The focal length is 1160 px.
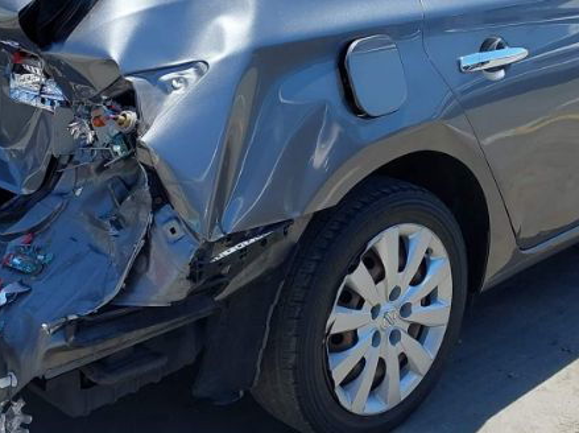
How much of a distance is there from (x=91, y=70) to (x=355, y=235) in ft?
2.75

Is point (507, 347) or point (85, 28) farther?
point (507, 347)

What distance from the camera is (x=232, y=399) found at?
307 cm

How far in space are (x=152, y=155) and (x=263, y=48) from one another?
391 mm

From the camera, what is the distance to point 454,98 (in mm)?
3170

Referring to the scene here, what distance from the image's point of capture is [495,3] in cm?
329

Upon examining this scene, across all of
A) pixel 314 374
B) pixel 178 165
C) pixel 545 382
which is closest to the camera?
pixel 178 165

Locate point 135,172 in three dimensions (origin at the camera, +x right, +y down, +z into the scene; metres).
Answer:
(-0.35, -0.10, 2.63)

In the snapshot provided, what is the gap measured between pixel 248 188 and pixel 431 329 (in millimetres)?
988

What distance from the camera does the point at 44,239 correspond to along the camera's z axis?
2774mm

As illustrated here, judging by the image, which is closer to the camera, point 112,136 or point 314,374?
point 112,136

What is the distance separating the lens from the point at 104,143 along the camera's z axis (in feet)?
8.63

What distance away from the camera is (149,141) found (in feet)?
8.34

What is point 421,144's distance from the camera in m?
3.11

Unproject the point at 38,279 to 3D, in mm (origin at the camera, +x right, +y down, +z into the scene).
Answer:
(-579, 143, 2715)

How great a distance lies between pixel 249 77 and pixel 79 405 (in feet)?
2.85

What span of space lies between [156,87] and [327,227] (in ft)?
2.13

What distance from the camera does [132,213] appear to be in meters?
2.65

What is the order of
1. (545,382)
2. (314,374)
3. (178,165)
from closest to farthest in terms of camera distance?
(178,165), (314,374), (545,382)

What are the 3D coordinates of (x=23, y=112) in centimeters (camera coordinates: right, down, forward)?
(-65, -25, 285)

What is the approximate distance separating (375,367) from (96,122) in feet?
3.73

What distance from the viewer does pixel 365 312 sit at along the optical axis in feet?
10.5

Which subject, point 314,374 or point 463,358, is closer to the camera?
point 314,374
